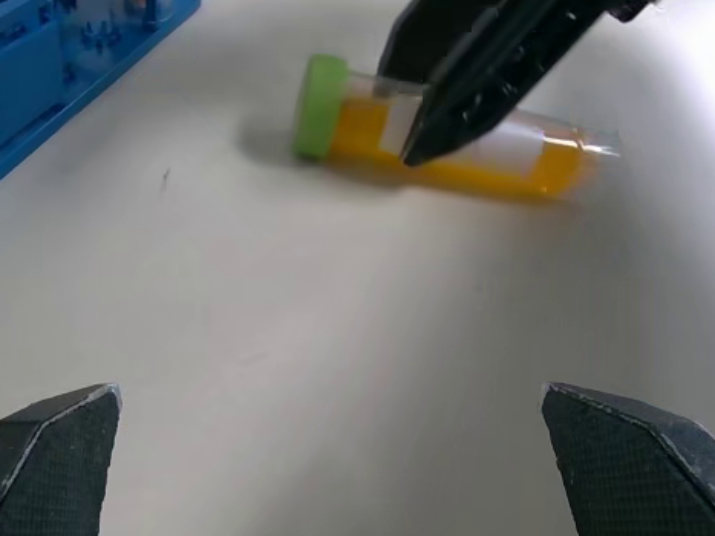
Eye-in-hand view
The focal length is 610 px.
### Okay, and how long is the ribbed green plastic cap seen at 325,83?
3.3 centimetres.

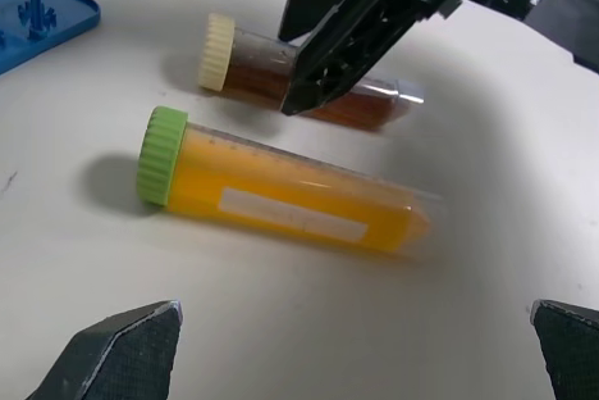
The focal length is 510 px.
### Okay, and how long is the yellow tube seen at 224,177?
11.6 centimetres.

